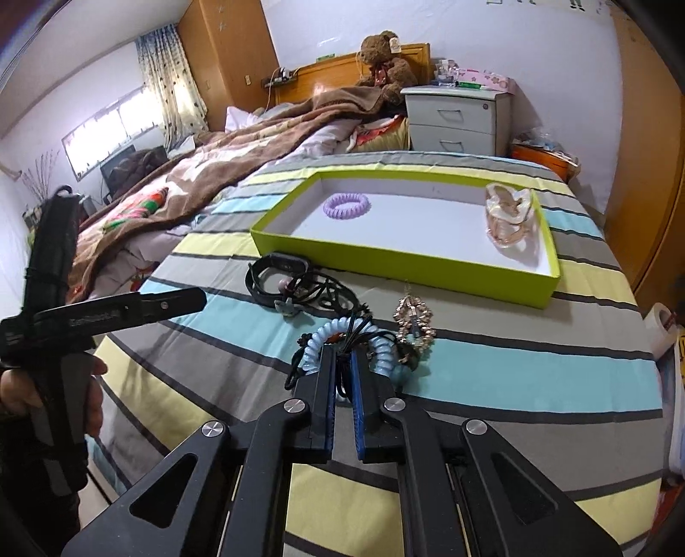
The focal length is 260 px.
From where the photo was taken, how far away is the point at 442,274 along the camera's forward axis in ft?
0.599

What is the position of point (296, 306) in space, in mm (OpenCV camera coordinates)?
(-34, 15, 202)

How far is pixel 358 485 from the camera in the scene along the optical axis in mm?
112

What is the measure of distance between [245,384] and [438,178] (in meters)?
0.286

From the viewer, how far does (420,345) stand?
164 mm

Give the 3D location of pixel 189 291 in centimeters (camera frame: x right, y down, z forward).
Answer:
(-11.0, 0.3, 16.8)

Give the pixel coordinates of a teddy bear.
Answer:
[385, 59]

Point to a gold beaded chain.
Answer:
(413,321)

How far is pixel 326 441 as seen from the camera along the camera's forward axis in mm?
65

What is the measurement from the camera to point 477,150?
2.745 feet

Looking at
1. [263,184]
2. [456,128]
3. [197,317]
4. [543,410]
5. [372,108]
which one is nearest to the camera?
[543,410]

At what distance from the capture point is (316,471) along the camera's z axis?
0.397 feet

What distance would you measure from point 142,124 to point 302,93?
1692 mm

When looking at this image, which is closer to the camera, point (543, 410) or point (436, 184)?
point (543, 410)

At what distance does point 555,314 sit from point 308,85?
216.2 cm

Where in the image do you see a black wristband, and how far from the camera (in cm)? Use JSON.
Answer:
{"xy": [274, 274], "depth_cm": 24.9}

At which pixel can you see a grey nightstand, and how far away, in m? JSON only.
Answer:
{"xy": [458, 120], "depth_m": 0.800}

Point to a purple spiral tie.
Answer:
(346, 205)

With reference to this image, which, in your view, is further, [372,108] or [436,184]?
[372,108]

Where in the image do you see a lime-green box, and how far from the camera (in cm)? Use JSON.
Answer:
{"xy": [385, 261], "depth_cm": 19.9}

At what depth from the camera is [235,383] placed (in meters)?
0.171

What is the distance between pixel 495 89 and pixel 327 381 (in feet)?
4.400

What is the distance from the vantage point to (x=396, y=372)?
0.145m
